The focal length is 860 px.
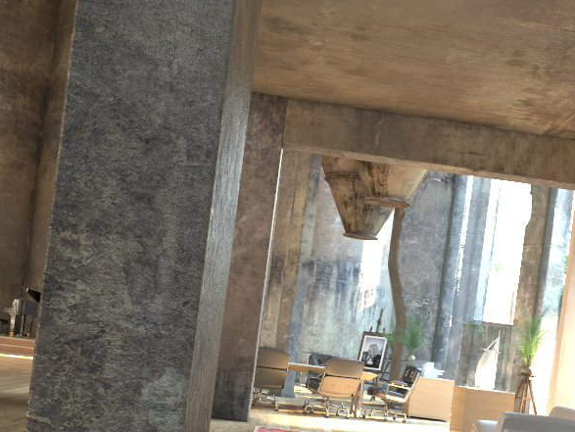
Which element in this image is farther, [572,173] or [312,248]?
[312,248]

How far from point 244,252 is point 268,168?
3.38 ft

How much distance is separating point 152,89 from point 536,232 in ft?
42.5

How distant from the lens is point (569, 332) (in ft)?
33.5

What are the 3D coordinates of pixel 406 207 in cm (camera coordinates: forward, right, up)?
(1537, 209, 15)

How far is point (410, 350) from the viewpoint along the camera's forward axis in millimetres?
15876

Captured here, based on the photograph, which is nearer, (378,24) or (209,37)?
(209,37)

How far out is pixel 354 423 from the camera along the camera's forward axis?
11.6m

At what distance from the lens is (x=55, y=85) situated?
25.4 m

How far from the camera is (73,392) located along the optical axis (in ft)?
8.05

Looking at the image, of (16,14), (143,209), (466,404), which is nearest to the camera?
(143,209)

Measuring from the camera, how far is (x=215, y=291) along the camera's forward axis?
3.02m

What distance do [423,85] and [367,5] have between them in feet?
6.54

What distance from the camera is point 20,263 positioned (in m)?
25.1

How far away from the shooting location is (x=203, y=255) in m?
2.52

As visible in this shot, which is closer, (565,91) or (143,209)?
(143,209)

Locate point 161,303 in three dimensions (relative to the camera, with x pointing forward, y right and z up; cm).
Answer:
(250, -36, -25)

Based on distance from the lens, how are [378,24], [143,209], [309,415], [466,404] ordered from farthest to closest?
[309,415], [466,404], [378,24], [143,209]

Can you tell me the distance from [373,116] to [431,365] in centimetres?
1797

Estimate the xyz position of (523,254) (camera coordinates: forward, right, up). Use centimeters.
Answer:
(1479, 408, -64)

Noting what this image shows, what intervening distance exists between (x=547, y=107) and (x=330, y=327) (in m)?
14.8

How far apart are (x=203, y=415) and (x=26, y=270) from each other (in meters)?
23.4

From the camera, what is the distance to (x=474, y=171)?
10513 millimetres
